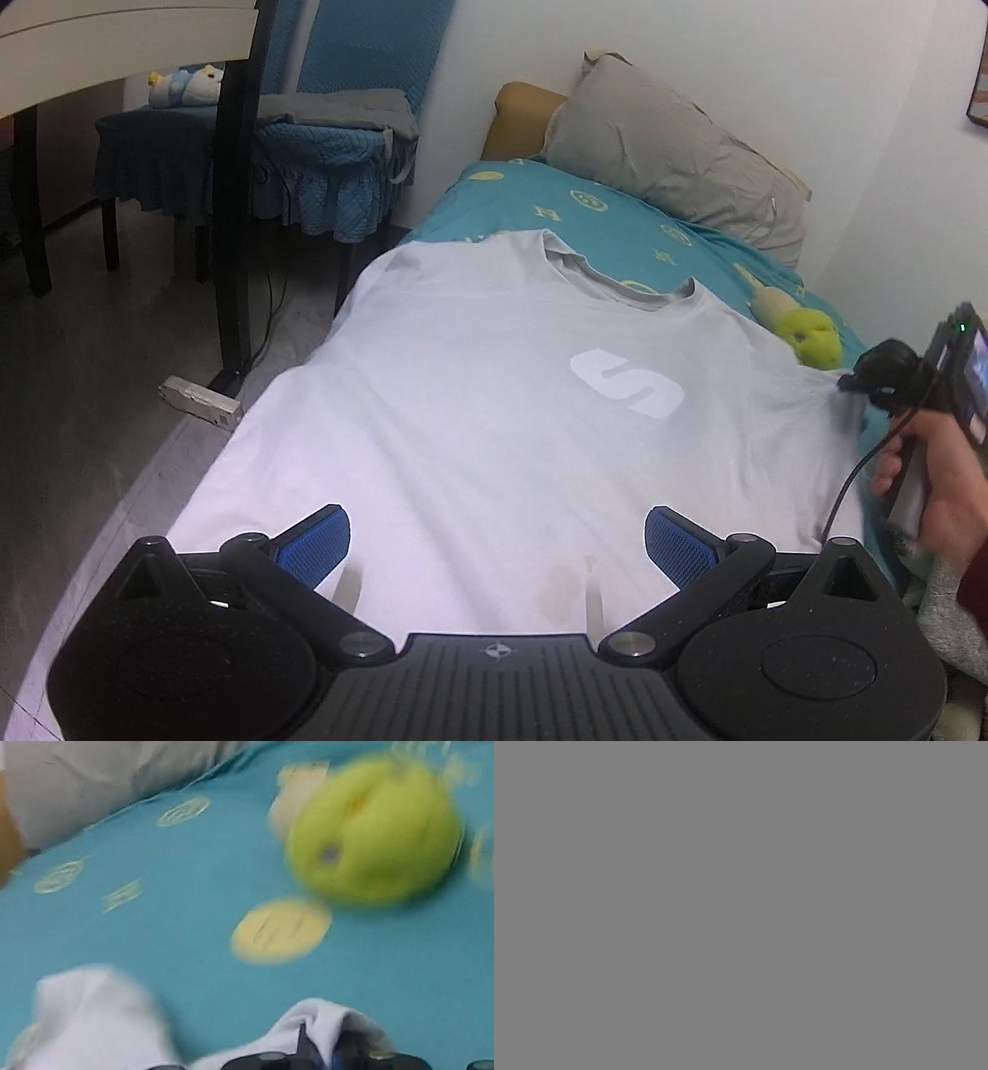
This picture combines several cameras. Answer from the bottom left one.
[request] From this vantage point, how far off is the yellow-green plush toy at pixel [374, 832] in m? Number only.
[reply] 0.322
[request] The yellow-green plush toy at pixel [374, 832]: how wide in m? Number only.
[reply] 0.135
